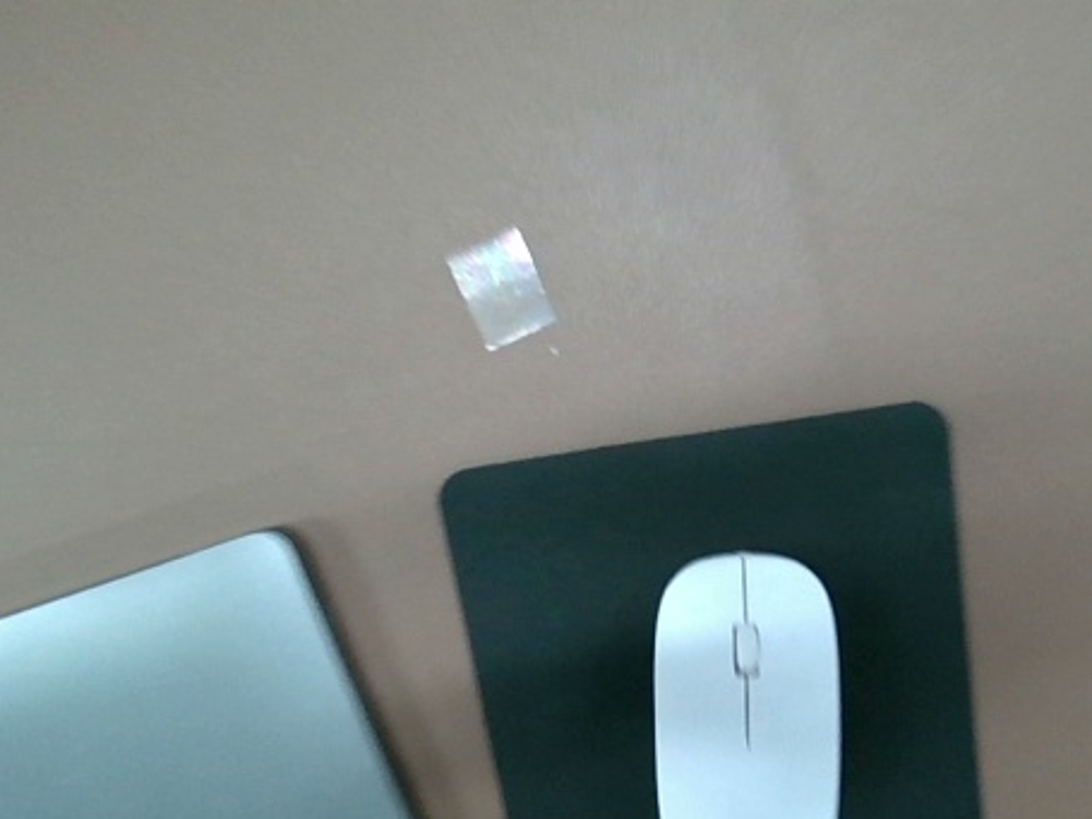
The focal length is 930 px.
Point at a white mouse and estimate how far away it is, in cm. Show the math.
Position in the image: (747, 664)
Endpoints: (656, 720), (838, 720)
Apparent span = 838 - 656 = 182 px
Physical span: about 5.9 cm
Depth = focal length * physical span / apparent span = 930 * 5.9 / 182 = 30.1 cm
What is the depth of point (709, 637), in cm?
29.9
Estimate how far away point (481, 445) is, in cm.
29.3
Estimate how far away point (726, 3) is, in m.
0.264
